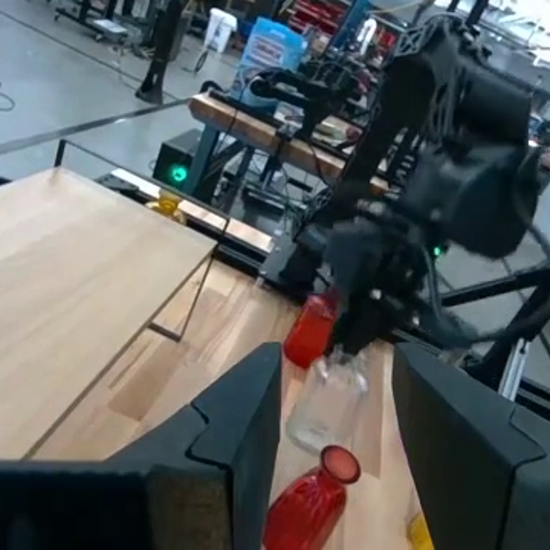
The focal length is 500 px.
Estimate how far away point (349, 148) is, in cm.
196.5
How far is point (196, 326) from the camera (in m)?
0.66
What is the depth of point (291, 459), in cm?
53.2
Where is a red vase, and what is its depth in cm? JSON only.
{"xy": [307, 506], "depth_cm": 40.6}
